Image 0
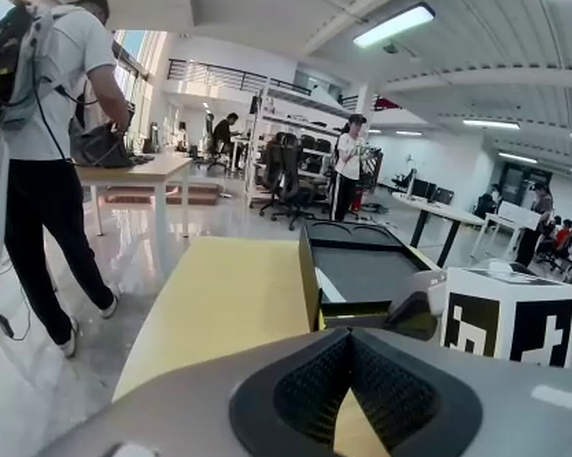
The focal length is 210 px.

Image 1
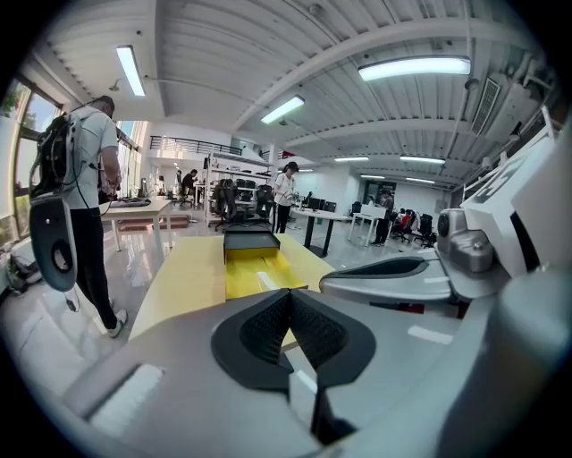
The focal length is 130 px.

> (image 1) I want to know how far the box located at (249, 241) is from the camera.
0.84 m
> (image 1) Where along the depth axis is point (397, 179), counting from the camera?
8.02 m
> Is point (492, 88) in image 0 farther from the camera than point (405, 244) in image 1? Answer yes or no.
no
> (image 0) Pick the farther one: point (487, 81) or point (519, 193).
point (519, 193)
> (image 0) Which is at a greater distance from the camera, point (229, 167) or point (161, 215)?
point (229, 167)
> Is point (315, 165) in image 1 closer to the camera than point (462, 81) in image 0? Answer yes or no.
no
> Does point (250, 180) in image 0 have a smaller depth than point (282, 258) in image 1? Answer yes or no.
no
